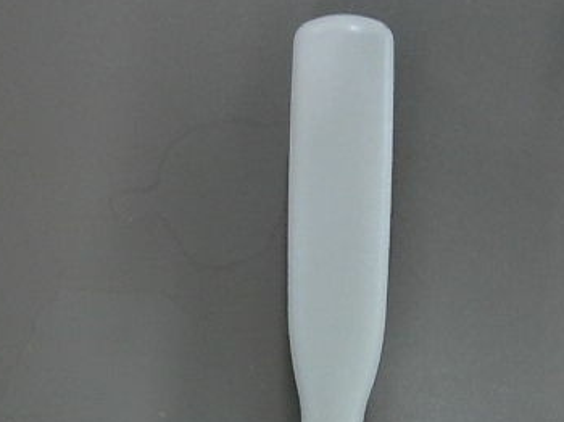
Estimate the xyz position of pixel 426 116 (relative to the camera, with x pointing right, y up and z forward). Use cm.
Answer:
(6.3, 4.1, 32.5)

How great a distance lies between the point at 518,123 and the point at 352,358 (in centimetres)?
12.6

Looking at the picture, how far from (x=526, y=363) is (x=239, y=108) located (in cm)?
17.1

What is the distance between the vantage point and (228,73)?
338mm

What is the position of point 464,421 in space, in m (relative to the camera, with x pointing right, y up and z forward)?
(0.082, -0.094, 0.329)

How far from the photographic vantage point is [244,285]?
34.2cm

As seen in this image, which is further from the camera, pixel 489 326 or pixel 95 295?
pixel 95 295

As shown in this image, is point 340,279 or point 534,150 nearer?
point 340,279

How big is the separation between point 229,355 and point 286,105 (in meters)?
0.12

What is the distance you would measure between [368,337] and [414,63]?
123 millimetres

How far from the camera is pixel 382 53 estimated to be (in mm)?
278

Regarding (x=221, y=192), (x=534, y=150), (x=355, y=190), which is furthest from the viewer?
(x=221, y=192)

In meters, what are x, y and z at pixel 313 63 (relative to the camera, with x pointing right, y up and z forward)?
(0.012, 0.055, 0.280)

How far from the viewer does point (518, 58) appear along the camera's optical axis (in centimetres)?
31.7

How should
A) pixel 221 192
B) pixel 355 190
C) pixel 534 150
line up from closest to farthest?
pixel 355 190
pixel 534 150
pixel 221 192

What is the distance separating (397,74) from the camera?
0.33 meters

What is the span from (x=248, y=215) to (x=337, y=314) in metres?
0.08

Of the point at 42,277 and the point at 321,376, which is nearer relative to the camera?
the point at 321,376

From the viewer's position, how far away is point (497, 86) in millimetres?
319

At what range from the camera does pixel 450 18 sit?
321mm

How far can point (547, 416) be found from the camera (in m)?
0.32

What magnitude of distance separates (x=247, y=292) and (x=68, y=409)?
106 millimetres

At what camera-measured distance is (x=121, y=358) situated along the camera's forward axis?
0.35 meters
